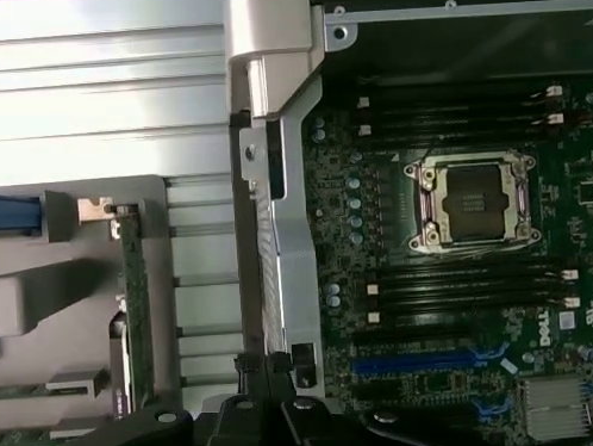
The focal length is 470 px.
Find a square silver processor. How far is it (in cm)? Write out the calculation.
Location: (473, 205)
Edge pixels: (417, 206), (528, 197)
Apparent size = √((528 - 417)² + (206 - 197)²) = 111 px
Physical size ≈ 8.5 cm
Distance = focal length × physical size / apparent size = 470 × 8.5 / 111 = 36.0 cm
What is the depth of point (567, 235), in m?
0.358
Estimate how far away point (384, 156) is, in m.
0.357
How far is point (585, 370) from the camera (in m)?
0.357
